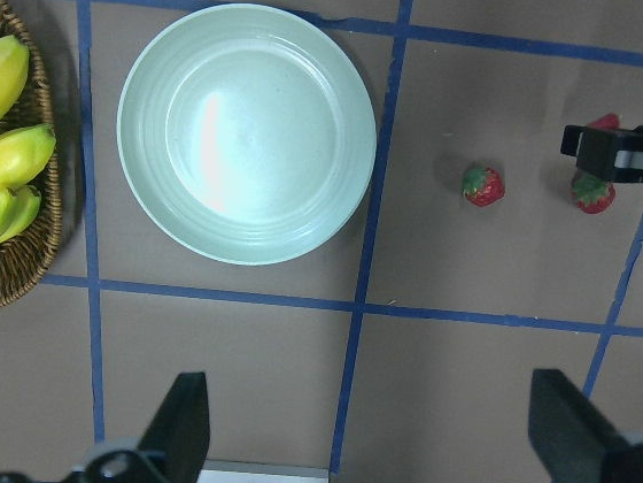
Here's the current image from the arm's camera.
Q: Tell me the width of the red strawberry at (482,182) in the real world. Roughly is fine.
A: Looks like 0.03 meters.
Q: Tell me the width of the plate in the real world. Roughly is fine.
A: Looks like 0.20 meters.
